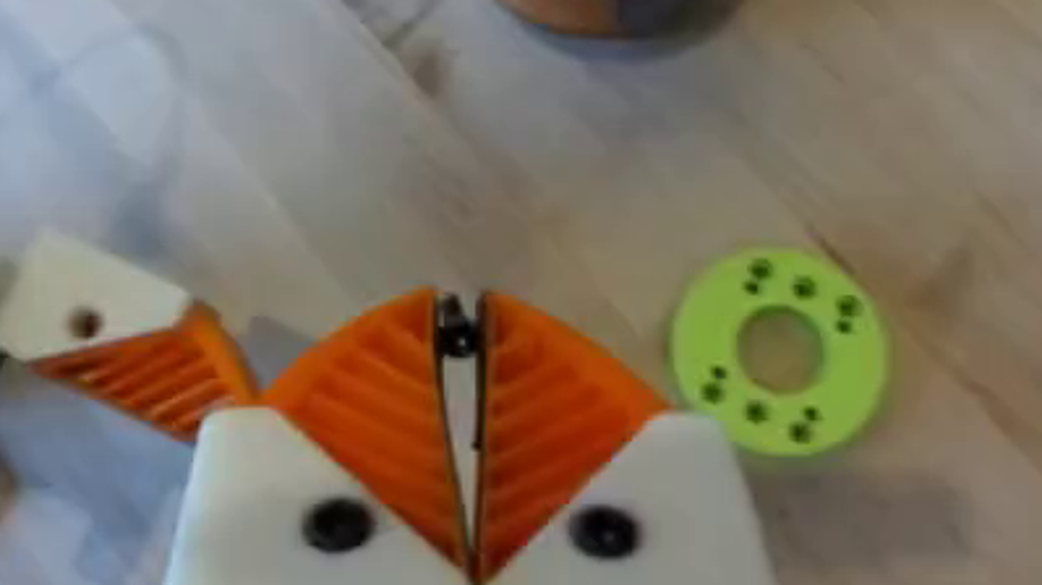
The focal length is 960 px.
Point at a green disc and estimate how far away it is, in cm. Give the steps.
Pixel: (800, 424)
Edge pixels: (702, 274), (857, 429)
Size in the image = sqrt((857 - 702)^2 + (429 - 274)^2) = 219 px
True size: about 9.0 cm
Distance from the camera = focal length * true size / size in the image = 960 * 9.0 / 219 = 39.5 cm
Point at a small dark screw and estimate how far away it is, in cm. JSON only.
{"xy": [604, 528], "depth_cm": 14.4}
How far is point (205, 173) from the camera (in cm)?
47.5
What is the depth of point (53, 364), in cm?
28.4
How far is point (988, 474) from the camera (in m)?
0.405
